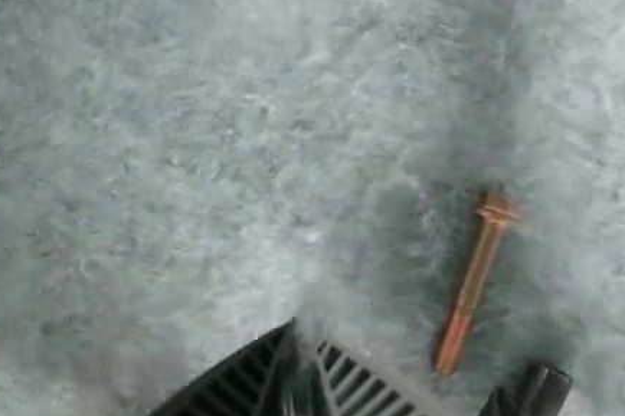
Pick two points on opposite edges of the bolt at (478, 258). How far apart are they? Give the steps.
True size: about 7.2 cm
Edge pixels: (435, 365), (504, 194)
Size in the image = sqrt((504 - 435)^2 + (365 - 194)^2) = 184 px
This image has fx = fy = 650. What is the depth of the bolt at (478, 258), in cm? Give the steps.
Depth = focal length * true size / size in the image = 650 * 7.2 / 184 = 25.4 cm
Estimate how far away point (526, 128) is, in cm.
25.5
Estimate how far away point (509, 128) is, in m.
0.254
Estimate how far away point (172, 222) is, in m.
0.249
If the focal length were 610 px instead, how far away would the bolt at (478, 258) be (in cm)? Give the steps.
Depth = focal length * true size / size in the image = 610 * 7.2 / 184 = 23.9 cm
